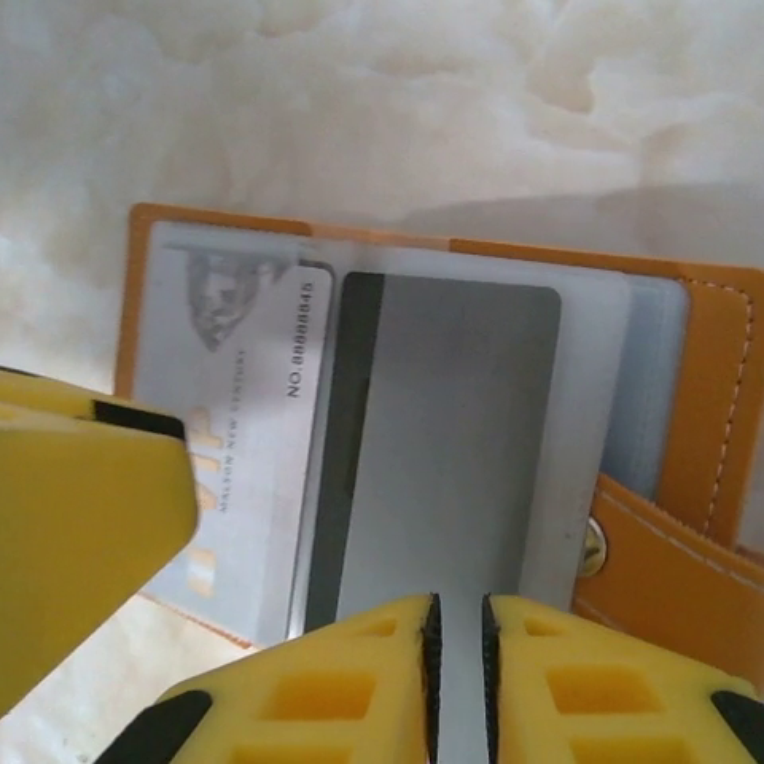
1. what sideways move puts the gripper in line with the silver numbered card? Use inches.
1.9 inches to the left
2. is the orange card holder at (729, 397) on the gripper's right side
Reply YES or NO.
YES
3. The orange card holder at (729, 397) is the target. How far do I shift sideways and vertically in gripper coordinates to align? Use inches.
1.6 inches to the right, 1.2 inches up
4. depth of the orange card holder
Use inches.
3.7 inches
